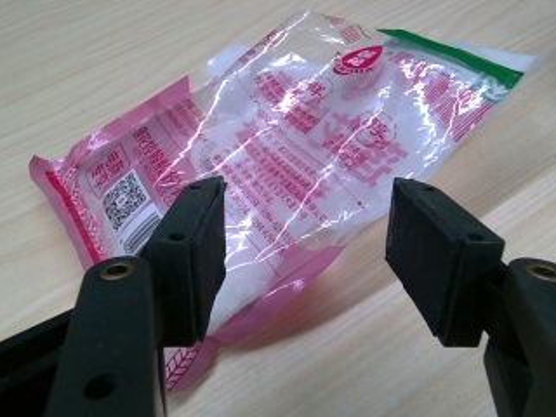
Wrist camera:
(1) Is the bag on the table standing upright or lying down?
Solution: Lying down
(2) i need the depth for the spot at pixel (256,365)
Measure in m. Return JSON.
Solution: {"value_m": 0.152}
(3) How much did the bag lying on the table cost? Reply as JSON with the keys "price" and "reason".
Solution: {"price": null, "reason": "I can't tell the cost from the photo"}
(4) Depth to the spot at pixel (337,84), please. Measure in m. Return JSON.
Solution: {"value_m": 0.185}
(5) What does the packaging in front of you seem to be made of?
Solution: It seems to be made of thin, shiny, partly see-through plastic.
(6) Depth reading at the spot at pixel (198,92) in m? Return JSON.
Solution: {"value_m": 0.188}
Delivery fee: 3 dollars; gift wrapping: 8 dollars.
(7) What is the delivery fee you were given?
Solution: 3 dollars
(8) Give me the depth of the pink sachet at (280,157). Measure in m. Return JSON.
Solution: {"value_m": 0.167}
